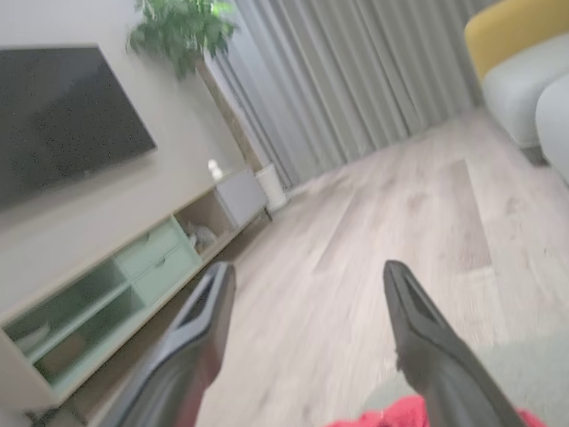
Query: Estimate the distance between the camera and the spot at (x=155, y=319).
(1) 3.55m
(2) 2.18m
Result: 2
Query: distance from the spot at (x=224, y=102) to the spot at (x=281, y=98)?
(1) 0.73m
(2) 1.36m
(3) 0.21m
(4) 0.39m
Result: 1
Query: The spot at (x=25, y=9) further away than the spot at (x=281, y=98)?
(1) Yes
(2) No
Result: 2
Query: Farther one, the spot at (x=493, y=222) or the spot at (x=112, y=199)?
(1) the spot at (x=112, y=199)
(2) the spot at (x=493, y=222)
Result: 1
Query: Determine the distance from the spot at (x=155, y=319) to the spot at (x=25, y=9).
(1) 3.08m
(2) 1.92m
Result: 2
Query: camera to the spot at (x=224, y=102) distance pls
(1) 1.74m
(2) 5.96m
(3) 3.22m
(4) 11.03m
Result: 3
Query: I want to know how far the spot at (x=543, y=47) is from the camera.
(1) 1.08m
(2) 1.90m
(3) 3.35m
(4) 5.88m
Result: 2
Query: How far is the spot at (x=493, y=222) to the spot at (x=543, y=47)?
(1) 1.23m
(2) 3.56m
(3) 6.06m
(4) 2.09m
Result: 1
